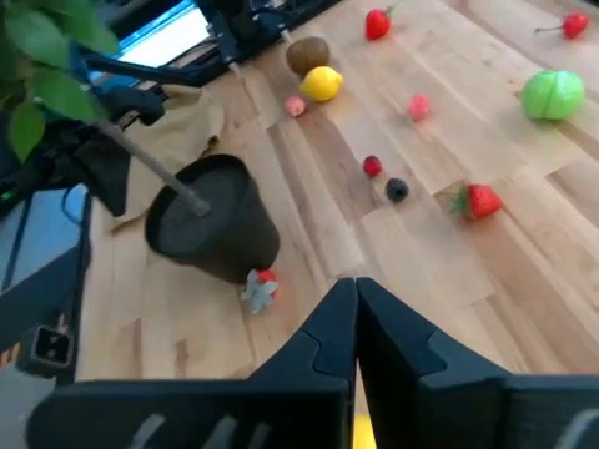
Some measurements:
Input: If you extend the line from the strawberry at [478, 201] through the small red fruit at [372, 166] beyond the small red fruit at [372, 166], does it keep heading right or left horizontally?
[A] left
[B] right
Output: A
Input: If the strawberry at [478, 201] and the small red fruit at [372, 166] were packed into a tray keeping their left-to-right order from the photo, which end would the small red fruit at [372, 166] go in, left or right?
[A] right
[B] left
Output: B
